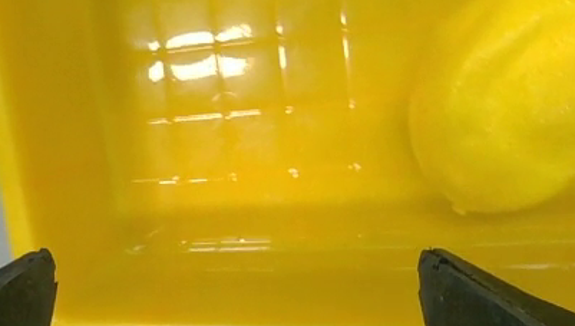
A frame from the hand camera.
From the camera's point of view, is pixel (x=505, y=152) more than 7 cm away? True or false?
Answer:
True
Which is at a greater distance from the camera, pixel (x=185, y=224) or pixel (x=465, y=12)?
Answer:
Pixel (x=185, y=224)
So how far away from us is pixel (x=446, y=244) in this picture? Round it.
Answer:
25 cm
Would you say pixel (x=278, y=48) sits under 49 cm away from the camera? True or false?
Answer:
True
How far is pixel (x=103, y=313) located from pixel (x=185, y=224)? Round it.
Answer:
6 cm
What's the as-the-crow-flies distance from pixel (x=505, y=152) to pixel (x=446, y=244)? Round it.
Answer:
7 cm
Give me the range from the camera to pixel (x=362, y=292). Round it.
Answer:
23 cm
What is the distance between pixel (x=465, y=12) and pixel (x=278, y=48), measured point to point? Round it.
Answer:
8 cm
